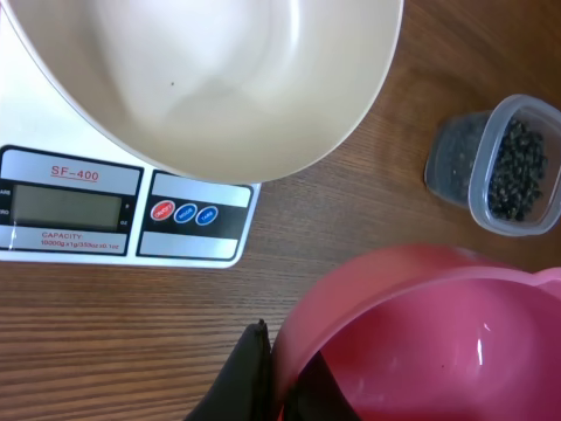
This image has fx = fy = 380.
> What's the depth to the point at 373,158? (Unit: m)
0.339m.
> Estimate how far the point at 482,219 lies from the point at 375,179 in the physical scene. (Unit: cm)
9.7cm.
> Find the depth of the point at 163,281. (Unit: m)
0.262m.
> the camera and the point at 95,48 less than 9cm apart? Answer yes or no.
No.
